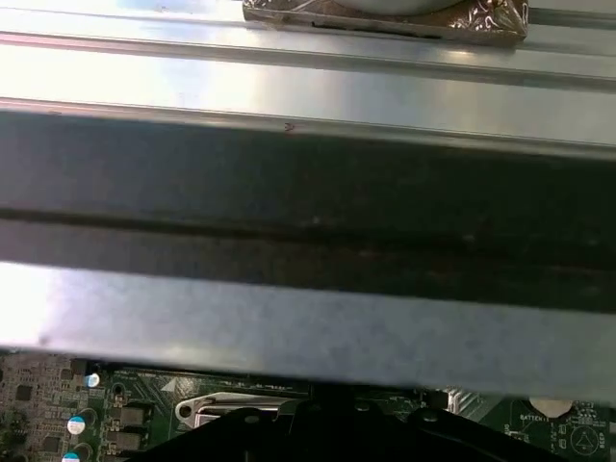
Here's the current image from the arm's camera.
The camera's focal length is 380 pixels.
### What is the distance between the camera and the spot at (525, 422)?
Estimated at 16.9cm.

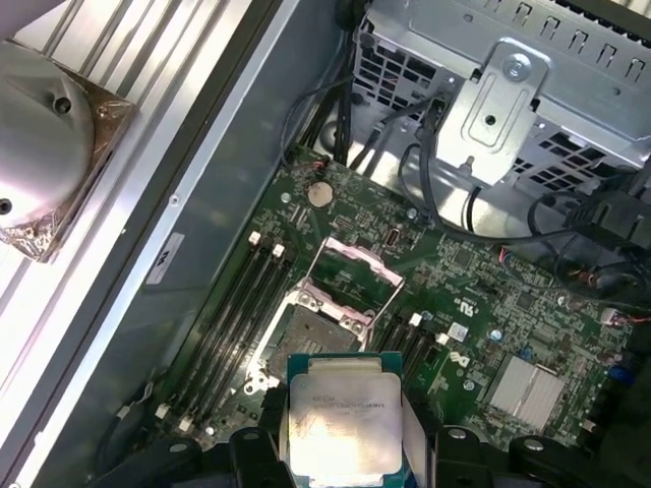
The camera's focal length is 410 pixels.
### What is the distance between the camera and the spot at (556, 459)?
Estimated at 9.9cm.

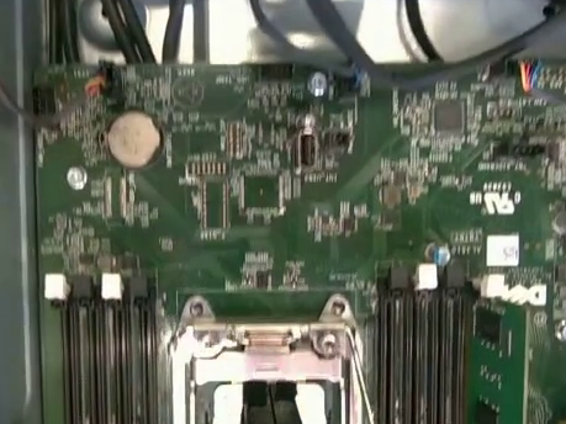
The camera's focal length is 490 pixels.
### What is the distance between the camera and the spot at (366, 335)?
Estimated at 19.7cm.

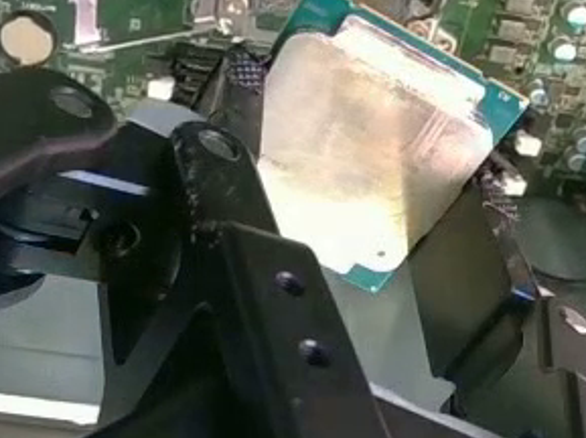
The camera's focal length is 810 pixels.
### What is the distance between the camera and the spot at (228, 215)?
Estimated at 9.8cm.

